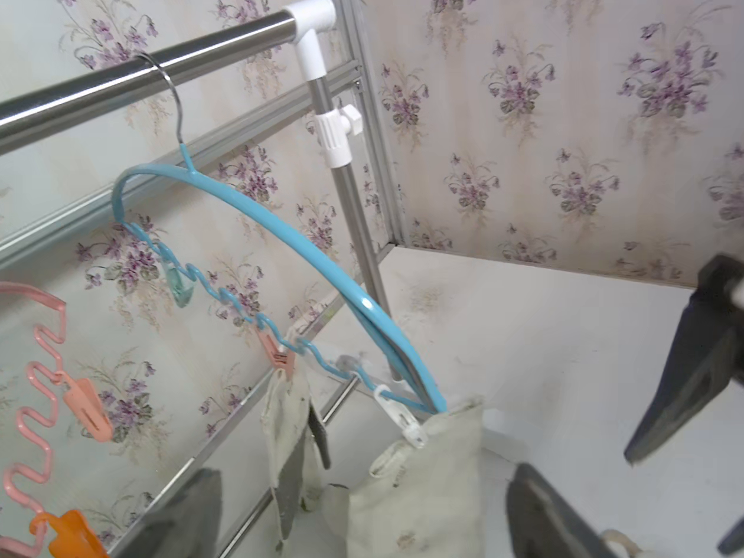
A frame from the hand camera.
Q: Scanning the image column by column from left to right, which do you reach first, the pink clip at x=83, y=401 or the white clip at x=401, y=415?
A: the pink clip
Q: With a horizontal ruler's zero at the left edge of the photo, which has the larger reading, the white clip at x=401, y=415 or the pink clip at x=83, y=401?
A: the white clip
